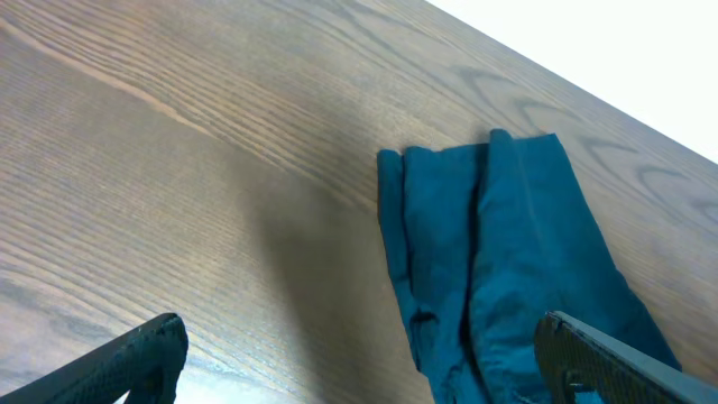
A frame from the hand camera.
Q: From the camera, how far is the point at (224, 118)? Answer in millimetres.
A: About 378 millimetres.
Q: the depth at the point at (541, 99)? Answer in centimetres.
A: About 52.0 centimetres.
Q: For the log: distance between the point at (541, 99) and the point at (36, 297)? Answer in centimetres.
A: About 60.5 centimetres.
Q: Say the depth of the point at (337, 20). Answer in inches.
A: About 18.6 inches.
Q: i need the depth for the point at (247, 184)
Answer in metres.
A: About 0.358 metres.
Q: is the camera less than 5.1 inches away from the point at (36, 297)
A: No.
